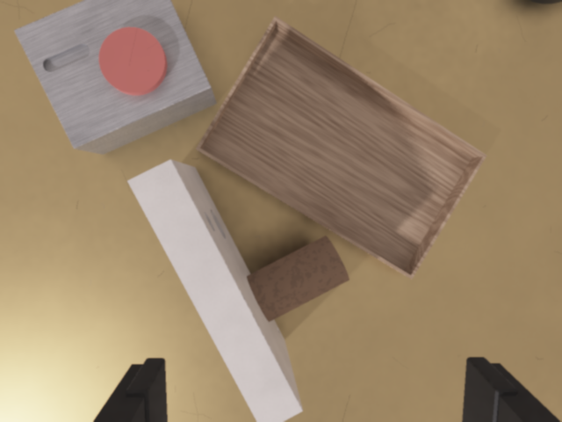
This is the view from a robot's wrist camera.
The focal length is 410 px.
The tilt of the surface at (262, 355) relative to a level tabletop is 0°.
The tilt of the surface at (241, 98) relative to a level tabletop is 1°.
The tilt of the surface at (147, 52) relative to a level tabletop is 0°.
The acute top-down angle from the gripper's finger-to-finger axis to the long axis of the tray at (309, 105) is 31°.
